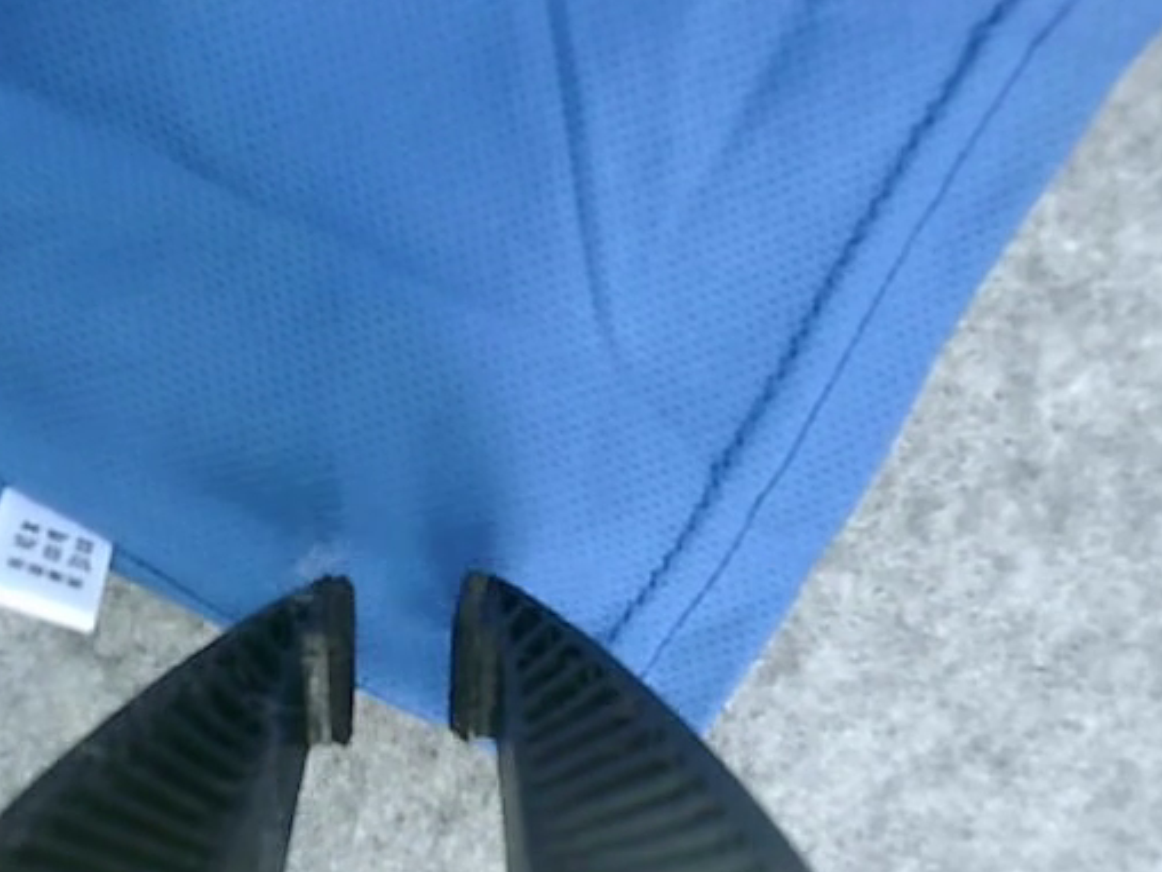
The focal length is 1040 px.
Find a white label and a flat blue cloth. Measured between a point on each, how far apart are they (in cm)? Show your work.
White label: at (40, 557), depth ≈ 14.5 cm
Flat blue cloth: at (417, 207), depth ≈ 14.3 cm
Difference in the image plane ≈ 7.1 cm
Depth difference = 14.5 - 14.3 = 0.2 cm
Distance = sqrt(difference in the image plane^2 + depth difference^2) = sqrt(7.1^2 + 0.2^2) = 7.1 cm
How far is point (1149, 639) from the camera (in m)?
0.151
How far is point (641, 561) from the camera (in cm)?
14.8
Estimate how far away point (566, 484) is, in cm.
14.7
